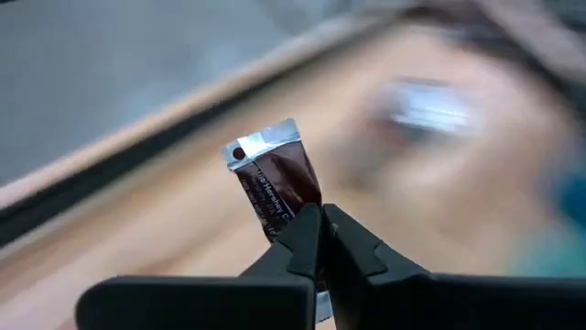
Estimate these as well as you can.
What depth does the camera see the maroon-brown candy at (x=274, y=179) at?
10.8 cm.
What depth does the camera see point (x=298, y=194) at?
10.8 cm.
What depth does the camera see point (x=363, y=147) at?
35.0 cm.
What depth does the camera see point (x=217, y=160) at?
29.5 cm.
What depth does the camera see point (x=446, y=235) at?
33.6 cm.
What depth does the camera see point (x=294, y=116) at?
33.9 cm.
